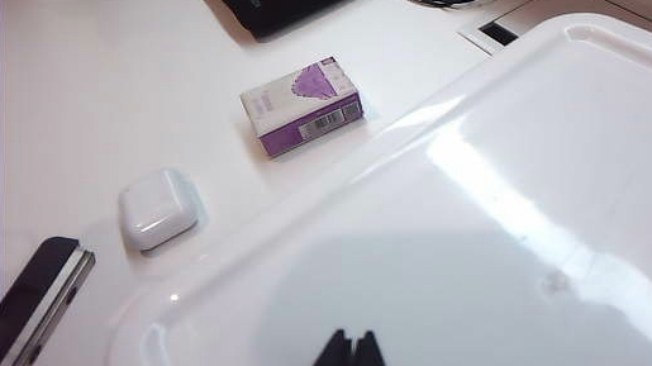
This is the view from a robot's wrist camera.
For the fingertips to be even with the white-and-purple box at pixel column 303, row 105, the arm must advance 28.5 cm.
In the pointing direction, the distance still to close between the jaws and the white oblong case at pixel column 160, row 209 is 21.7 cm.
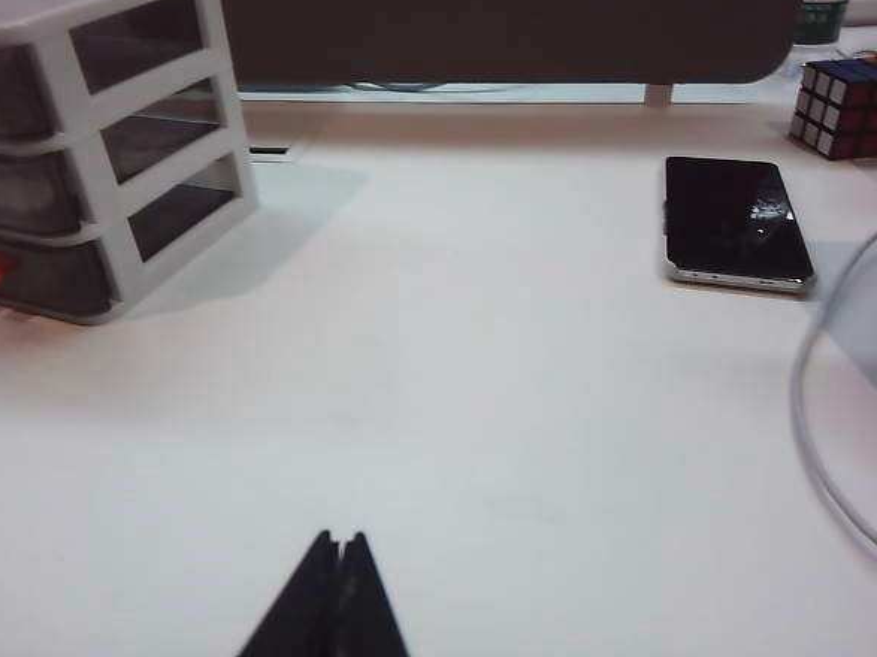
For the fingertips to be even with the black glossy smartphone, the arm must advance 32.8 cm.
